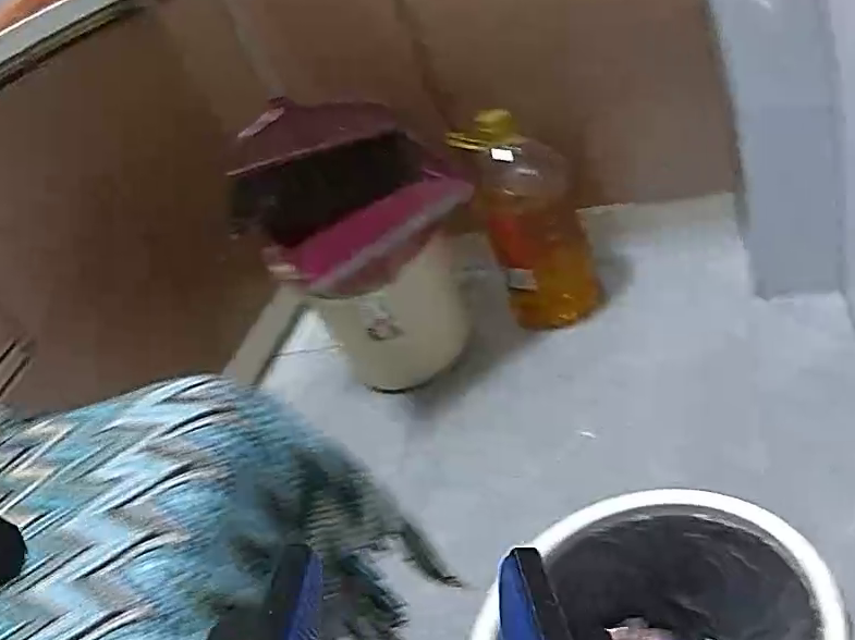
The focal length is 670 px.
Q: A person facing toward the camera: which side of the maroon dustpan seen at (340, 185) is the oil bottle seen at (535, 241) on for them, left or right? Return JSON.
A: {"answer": "left"}
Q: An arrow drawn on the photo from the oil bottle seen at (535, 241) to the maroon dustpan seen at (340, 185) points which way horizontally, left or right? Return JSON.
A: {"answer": "left"}
